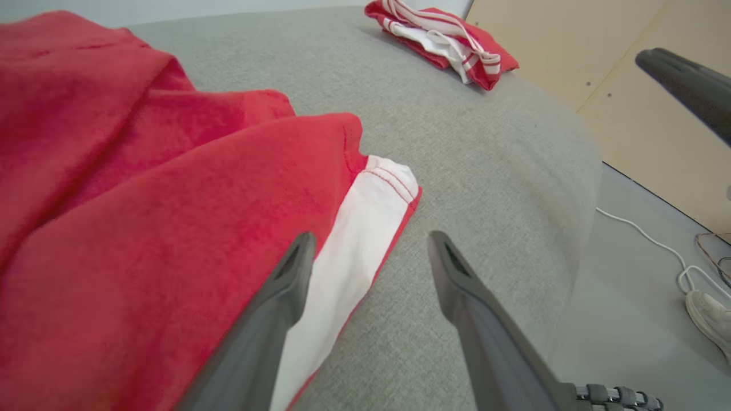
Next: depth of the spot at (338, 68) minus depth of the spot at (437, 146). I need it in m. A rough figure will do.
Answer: 0.04
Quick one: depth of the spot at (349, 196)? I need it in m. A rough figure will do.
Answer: 0.15
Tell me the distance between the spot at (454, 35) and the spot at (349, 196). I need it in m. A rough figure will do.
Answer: 0.29
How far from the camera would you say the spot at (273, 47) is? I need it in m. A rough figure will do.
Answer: 0.26
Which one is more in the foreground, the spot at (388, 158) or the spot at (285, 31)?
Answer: spot at (388, 158)
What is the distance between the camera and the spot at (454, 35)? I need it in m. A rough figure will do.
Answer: 0.33
